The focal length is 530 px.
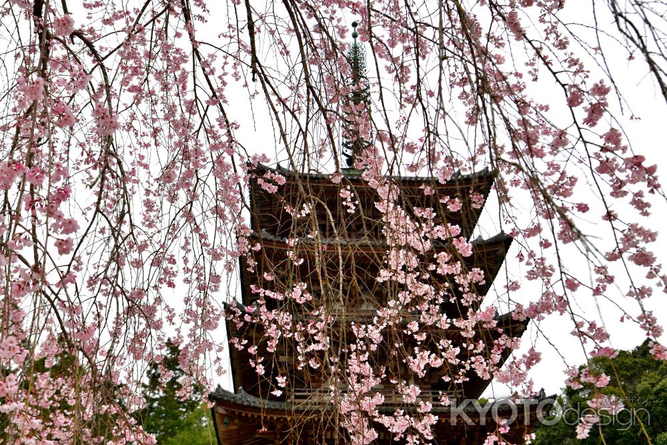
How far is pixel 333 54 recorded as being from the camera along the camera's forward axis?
2857mm

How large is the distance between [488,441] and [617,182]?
3.89m

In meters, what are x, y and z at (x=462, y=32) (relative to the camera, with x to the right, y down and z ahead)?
(0.55, -0.81, 2.24)

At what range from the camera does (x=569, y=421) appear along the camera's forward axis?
18406mm

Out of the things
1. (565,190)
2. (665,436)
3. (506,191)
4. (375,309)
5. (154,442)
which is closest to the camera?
(506,191)

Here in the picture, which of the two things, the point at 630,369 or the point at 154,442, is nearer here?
the point at 154,442

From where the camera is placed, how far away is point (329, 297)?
2275 millimetres

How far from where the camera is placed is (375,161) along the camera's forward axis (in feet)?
9.52

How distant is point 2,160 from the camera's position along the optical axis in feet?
7.16

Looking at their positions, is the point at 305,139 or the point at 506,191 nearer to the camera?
the point at 506,191

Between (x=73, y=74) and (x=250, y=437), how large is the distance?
5.79 metres

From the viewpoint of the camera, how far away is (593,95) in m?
2.20

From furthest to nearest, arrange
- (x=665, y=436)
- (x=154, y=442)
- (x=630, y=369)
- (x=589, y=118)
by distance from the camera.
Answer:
(x=630, y=369) > (x=665, y=436) > (x=154, y=442) > (x=589, y=118)

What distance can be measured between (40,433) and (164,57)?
209cm

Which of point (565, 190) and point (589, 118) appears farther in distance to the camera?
point (565, 190)

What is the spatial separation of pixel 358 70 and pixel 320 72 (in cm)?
68

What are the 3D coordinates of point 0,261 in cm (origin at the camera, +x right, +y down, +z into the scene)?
(-112, 13, 177)

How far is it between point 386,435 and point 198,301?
191 inches

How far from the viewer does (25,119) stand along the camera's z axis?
226 centimetres

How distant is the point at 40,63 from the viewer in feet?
5.37

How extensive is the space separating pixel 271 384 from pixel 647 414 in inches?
637

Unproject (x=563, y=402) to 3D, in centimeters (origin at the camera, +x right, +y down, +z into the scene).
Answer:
(874, 683, 2003)

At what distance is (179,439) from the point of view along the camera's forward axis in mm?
15258
